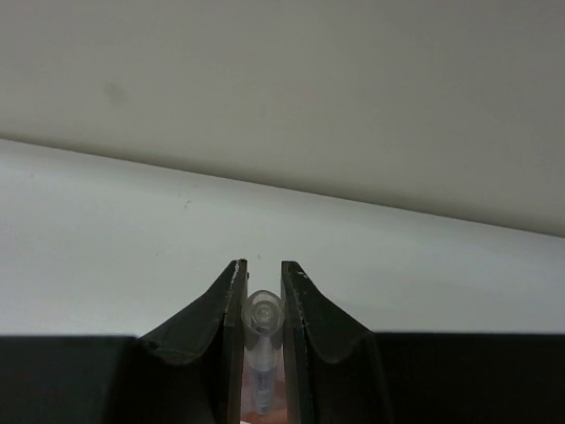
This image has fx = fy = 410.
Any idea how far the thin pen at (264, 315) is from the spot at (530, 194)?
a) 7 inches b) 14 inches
b

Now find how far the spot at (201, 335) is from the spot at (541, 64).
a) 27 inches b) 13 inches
b

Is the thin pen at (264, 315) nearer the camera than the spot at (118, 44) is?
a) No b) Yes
b

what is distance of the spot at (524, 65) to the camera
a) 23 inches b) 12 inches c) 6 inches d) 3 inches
b

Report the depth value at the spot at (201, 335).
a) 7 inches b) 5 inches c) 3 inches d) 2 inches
c

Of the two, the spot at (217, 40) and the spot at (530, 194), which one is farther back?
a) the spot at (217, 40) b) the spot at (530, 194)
b

